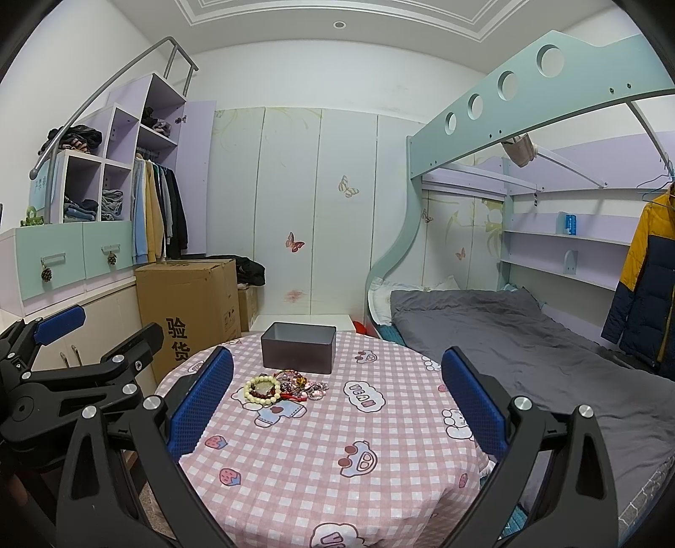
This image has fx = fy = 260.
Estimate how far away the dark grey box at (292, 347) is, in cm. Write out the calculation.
Actual span ≈ 14.6 cm
Edge pixels: (261, 345), (335, 350)
Span in the image = √((335 - 261)² + (350 - 345)²) = 74 px
Depth = focal length × actual span / span in the image = 260 × 14.6 / 74 = 51.3 cm
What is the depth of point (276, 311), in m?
1.768
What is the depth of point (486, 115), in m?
0.750
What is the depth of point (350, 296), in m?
1.802
